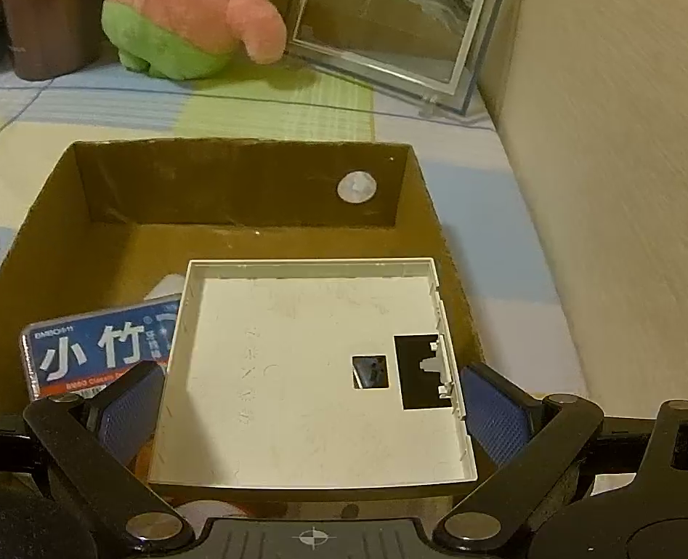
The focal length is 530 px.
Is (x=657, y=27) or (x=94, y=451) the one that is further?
(x=657, y=27)

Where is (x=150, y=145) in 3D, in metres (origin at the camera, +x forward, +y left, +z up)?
(0.300, 0.114, 0.078)

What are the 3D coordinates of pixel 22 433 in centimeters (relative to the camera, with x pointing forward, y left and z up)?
(7.8, 5.4, -2.7)

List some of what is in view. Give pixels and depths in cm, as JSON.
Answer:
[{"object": "box", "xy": [242, 202], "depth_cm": 33.5}, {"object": "white square plastic cover", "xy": [314, 376], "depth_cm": 14.9}]

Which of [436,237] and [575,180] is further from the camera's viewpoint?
[575,180]

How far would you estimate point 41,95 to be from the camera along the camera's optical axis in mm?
463

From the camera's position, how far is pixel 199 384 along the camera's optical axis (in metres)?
0.144

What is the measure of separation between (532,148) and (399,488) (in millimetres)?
349

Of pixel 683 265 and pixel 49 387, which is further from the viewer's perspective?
pixel 683 265

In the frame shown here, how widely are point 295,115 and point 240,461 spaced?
0.385 metres

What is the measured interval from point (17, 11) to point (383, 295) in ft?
1.719

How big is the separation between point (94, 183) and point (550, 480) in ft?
1.037

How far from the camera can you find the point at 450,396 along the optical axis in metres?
0.145

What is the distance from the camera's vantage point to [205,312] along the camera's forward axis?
16.1cm

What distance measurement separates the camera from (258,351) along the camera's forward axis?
15.3 cm

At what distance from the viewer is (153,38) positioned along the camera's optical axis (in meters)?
0.441

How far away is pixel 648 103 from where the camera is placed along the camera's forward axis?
243mm

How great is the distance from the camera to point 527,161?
0.418 m
